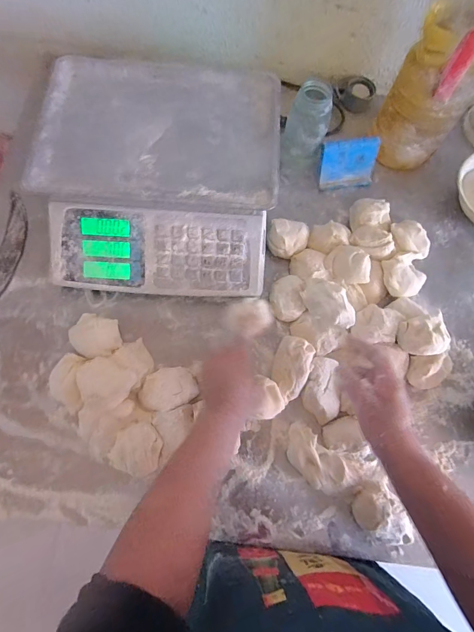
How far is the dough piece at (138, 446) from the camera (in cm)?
44.7
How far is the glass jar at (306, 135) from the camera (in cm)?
56.5
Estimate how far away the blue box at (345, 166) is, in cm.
59.9
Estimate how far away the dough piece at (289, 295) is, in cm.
53.2
